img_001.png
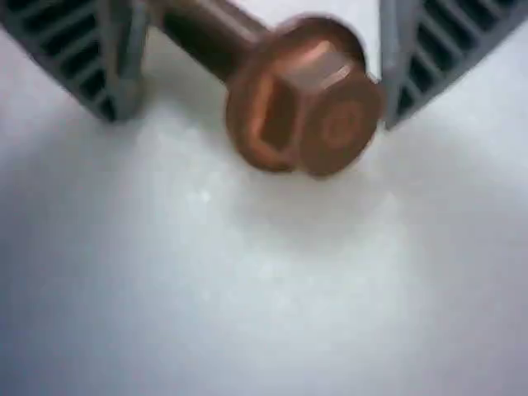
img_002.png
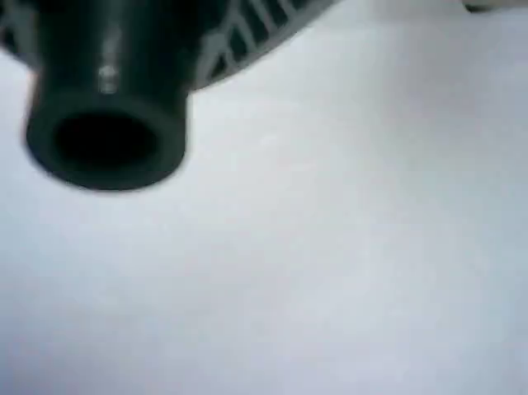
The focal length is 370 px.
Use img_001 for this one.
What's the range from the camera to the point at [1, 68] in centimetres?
10.6 cm from the camera.
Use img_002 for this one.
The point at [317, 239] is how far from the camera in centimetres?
It's about 21.3 cm away.
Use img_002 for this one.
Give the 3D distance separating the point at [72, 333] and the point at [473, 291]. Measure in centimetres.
Just about 25.0 cm.
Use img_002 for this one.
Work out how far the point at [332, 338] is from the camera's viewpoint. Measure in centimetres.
Somewhere near 24.2 cm.
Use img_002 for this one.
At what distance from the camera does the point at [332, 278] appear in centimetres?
It's 22.4 cm away.
